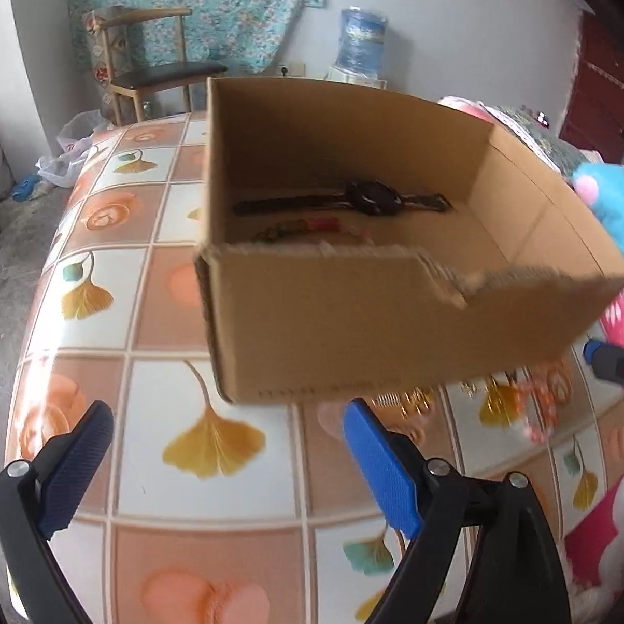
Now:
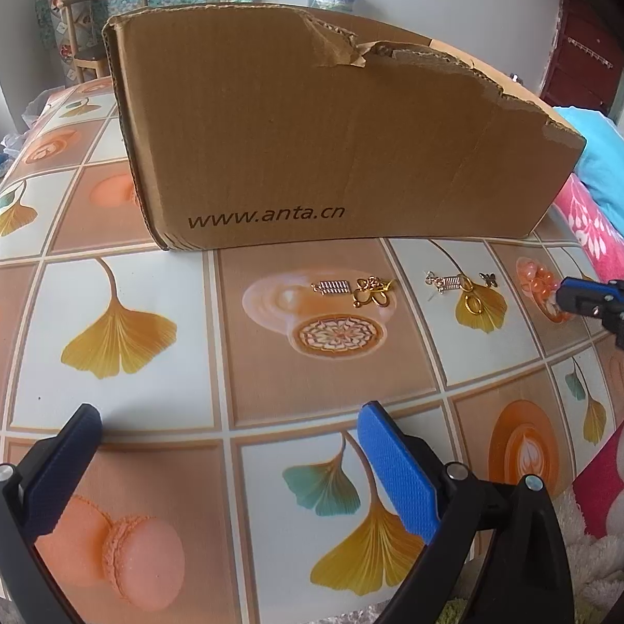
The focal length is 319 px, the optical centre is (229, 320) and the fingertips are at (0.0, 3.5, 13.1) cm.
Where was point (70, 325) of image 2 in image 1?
[168, 428]
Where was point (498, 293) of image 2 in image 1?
[517, 390]
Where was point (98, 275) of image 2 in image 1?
[188, 380]
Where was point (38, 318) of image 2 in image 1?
[132, 417]
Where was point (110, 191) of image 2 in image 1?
[187, 283]
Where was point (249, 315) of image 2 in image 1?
[322, 425]
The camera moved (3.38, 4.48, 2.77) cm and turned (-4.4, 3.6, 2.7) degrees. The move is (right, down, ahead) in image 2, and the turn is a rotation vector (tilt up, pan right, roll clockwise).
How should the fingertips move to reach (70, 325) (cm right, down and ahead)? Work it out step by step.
Match in image 1: (168, 428)
Lens distortion: too large to triangulate
Estimated depth ≈ 13.6 cm
Right of the camera ≈ -7.4 cm
Down from the camera ≈ 0.3 cm
Offset = (right, down, depth) − fingertips = (-7.4, 0.3, 13.6) − (0.0, 3.5, 13.1) = (-7.4, -3.2, 0.5) cm
Between the fingers? no
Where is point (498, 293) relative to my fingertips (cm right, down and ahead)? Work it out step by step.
Match in image 1: (517, 390)
Lens distortion: too large to triangulate
Estimated depth ≈ 14.7 cm
Right of the camera ≈ 16.9 cm
Down from the camera ≈ -1.7 cm
Offset = (right, down, depth) − fingertips = (16.9, -1.7, 14.7) − (0.0, 3.5, 13.1) = (16.9, -5.2, 1.6) cm
Between the fingers? no
